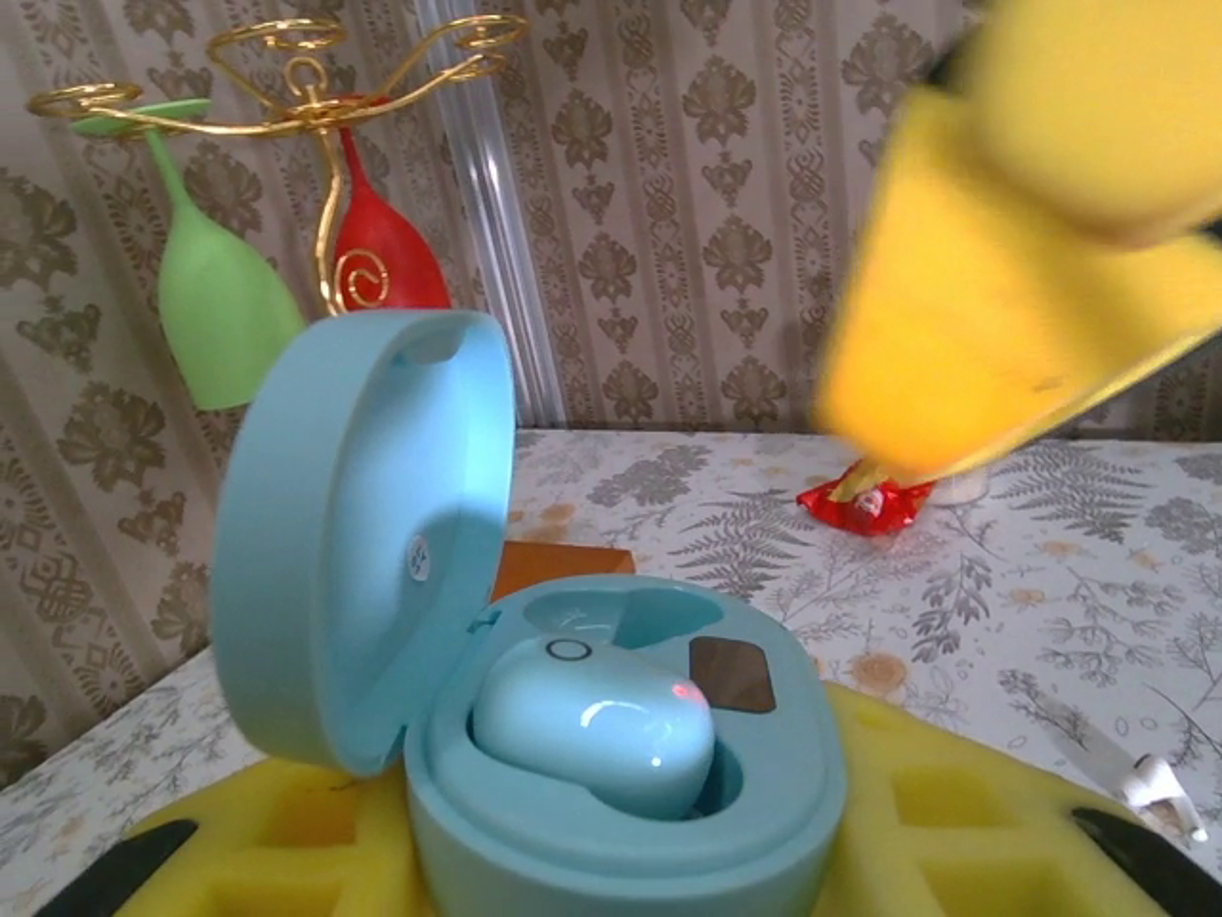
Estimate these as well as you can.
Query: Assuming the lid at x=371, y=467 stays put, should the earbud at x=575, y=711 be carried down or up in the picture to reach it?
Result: up
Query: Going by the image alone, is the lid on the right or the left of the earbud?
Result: left
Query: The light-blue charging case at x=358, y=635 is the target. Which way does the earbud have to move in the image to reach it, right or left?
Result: left
